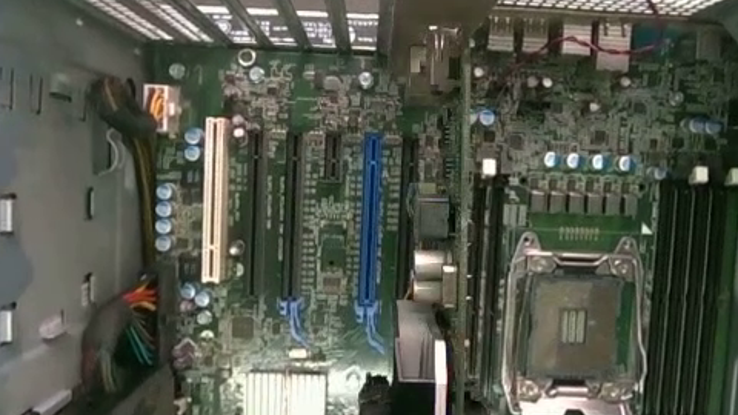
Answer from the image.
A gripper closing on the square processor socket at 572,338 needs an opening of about 5.0 cm.
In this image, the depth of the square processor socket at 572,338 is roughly 33.7 cm.
